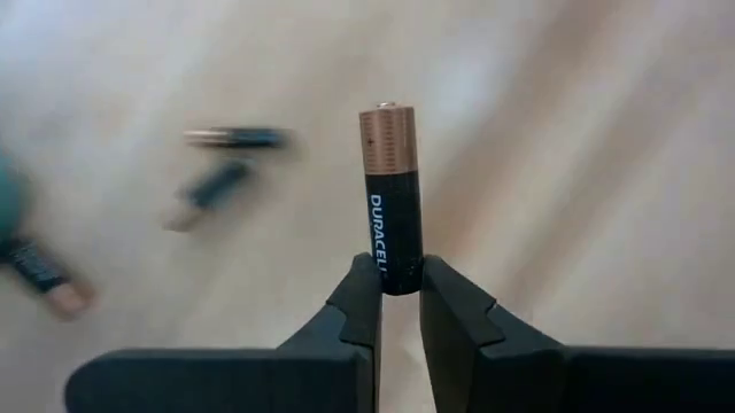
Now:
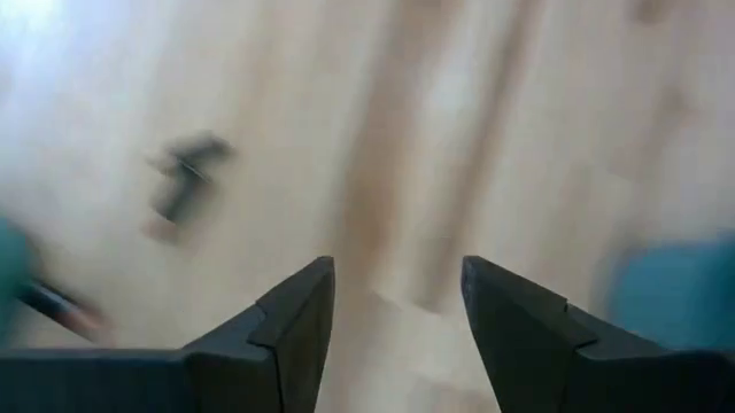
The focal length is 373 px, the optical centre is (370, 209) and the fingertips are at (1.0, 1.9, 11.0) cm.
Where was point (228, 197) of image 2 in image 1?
[276, 191]
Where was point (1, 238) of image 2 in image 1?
out of view
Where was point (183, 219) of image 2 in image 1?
[219, 204]
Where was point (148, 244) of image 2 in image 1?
[167, 235]
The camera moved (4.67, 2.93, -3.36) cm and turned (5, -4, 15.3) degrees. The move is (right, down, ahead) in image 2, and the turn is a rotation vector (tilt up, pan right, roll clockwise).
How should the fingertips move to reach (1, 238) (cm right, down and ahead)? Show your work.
In image 1: out of view, so can't triangulate
Depth ≈ 22.3 cm
Right of the camera ≈ -22.3 cm
Down from the camera ≈ 1.7 cm
From the fingertips = (right, down, depth) − fingertips = (-22.3, 1.7, 22.3) − (1.0, 1.9, 11.0) = (-23.3, -0.2, 11.3) cm
Would closing now pinch that exact spot? no
